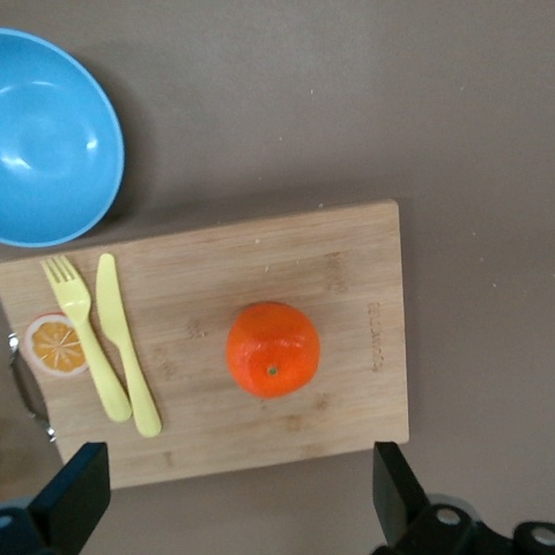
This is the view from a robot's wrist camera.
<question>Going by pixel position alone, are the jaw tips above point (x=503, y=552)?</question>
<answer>Yes.</answer>
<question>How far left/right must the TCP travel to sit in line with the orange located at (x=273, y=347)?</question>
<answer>0.012 m right, approximately.</answer>
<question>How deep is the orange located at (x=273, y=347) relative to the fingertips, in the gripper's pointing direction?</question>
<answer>Roughly 0.166 m.</answer>
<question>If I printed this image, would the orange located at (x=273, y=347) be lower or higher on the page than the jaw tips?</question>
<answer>The orange located at (x=273, y=347) is higher in the image.</answer>
